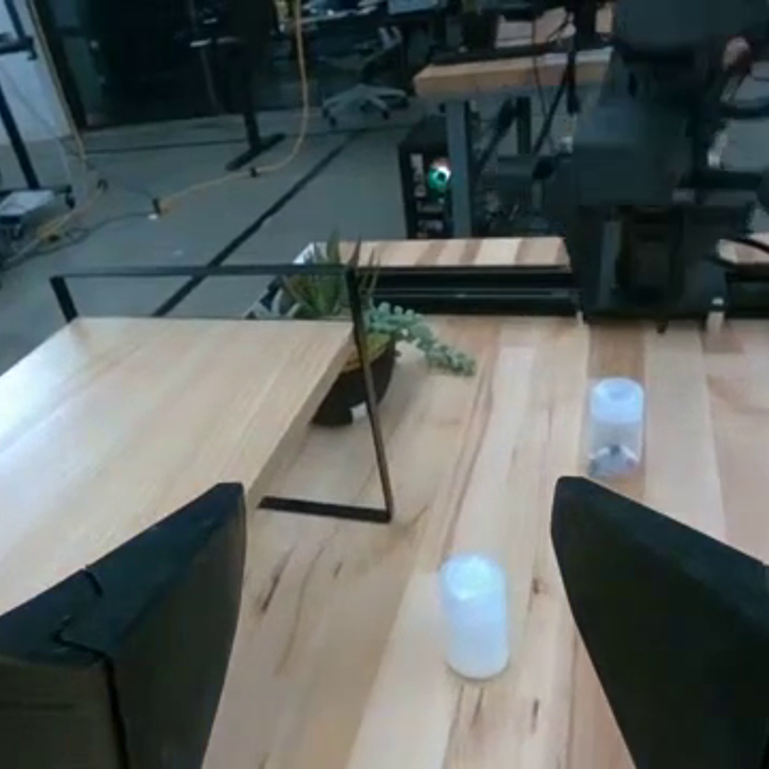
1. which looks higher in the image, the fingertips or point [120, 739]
The fingertips
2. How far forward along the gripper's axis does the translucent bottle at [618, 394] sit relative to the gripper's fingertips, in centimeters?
32.1 centimeters
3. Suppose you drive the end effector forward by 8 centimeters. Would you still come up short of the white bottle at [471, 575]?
Yes
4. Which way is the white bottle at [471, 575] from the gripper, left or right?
Right
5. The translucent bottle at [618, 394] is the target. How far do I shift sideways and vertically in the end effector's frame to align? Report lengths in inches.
Right: 6.8 inches, down: 3.8 inches
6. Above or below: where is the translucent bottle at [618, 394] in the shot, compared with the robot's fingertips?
Above
